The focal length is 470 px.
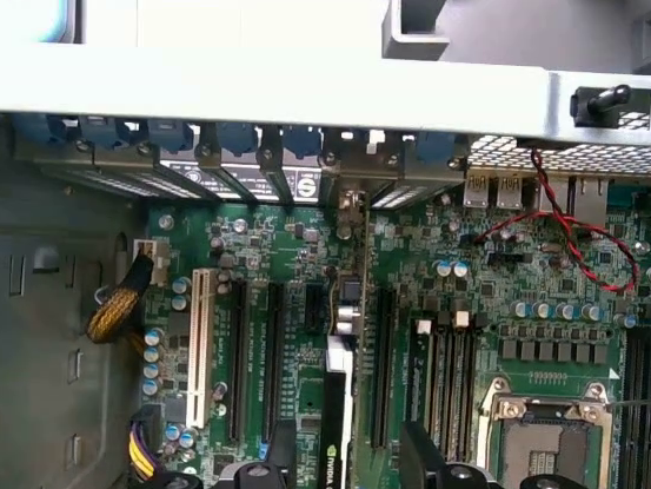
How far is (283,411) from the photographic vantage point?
0.853ft

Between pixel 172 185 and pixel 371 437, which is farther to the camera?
pixel 371 437

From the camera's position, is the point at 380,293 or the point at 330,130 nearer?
the point at 330,130

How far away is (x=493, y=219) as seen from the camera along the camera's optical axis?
26.5cm

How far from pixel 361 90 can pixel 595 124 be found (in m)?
0.057

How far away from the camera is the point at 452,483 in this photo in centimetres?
9.2

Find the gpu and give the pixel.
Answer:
[337, 443]

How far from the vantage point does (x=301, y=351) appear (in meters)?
0.261

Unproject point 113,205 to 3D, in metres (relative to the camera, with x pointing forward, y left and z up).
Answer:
(0.231, 0.107, 0.020)

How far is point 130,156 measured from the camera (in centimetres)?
15.1

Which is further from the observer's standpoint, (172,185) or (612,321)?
(612,321)

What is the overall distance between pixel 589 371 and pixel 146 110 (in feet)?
0.882

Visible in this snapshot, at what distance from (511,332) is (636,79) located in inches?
6.96

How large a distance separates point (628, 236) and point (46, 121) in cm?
29.0

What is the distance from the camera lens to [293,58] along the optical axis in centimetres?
11.1

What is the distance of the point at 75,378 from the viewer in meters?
0.201

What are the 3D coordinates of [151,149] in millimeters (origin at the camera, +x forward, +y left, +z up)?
(152, 57, 31)

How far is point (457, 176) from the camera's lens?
6.10 inches
